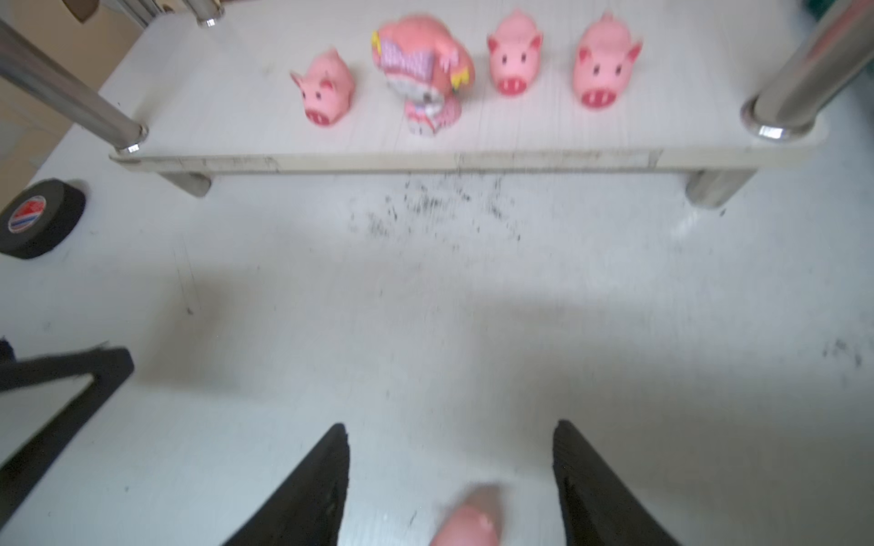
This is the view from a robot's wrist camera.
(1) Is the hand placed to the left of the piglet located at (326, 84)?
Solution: No.
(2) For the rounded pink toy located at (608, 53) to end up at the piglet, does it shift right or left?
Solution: left
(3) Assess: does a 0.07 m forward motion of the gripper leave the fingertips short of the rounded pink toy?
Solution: Yes.
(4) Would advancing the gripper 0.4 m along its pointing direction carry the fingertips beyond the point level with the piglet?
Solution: Yes.
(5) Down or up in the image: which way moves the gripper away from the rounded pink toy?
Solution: down
